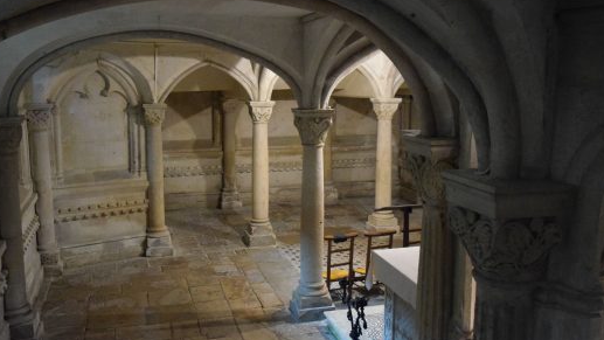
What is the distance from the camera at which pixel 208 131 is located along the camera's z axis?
41.3 feet

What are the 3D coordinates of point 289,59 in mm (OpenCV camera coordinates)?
(-153, -1311, 6788)

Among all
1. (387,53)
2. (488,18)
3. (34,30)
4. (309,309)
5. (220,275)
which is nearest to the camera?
(488,18)

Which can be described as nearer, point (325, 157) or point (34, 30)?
point (34, 30)

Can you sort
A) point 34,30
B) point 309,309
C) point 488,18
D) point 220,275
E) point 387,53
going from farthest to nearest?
1. point 220,275
2. point 309,309
3. point 34,30
4. point 387,53
5. point 488,18

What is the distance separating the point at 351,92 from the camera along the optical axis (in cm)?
1200

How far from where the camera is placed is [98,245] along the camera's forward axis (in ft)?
29.5

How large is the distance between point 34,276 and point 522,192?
676 cm

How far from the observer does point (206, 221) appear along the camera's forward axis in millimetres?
11453

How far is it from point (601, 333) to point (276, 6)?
4250mm

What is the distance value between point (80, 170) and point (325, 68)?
15.8 feet

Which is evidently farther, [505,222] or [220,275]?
[220,275]

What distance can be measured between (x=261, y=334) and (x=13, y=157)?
329cm

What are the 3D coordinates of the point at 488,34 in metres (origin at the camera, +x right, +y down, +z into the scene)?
(0.84, -0.61, 2.60)

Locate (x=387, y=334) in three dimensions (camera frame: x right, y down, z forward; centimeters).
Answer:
(76, 147, 522)

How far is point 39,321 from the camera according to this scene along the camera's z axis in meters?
6.38

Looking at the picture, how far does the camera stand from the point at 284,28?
673 centimetres

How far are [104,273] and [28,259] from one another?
1.34 meters

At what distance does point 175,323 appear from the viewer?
22.3 feet

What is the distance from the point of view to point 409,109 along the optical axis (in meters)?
13.8

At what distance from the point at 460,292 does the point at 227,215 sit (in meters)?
8.41

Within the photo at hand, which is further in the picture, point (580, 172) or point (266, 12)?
point (266, 12)

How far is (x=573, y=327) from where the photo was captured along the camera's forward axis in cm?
273
